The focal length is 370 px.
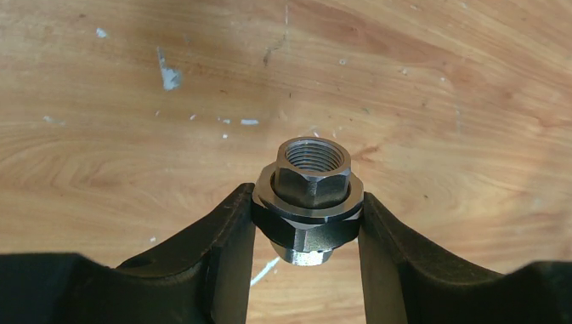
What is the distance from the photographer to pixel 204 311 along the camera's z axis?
76mm

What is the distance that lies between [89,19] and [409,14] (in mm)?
141

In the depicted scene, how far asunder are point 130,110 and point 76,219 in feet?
0.194

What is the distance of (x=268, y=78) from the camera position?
0.556 feet

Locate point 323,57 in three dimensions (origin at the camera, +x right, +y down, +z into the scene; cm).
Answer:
(1.8, -5.0, 17.4)

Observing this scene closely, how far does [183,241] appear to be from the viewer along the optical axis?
0.301ft

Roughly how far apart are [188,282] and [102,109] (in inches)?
4.37

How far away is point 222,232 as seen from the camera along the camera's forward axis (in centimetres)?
9.8

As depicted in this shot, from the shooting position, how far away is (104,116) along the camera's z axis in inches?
6.04

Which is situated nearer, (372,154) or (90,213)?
(90,213)

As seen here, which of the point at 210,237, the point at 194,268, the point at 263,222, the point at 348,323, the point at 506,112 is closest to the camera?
the point at 194,268

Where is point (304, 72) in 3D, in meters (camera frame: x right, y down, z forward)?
(0.009, -0.043, 0.174)

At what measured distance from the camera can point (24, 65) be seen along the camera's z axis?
13.5 cm

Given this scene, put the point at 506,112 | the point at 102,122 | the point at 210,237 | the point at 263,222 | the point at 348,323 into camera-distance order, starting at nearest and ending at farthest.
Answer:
the point at 210,237, the point at 263,222, the point at 102,122, the point at 506,112, the point at 348,323

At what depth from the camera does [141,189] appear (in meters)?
0.176

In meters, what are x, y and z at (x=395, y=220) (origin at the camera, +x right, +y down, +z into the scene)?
(0.033, 0.017, 0.107)

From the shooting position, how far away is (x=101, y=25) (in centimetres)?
13.7

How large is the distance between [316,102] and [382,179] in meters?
0.076

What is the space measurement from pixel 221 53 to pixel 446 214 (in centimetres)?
21.2

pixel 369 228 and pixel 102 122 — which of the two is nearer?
pixel 369 228

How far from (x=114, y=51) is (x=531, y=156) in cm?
29.8

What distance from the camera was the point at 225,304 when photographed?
0.093 m

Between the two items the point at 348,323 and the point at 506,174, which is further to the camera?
the point at 348,323
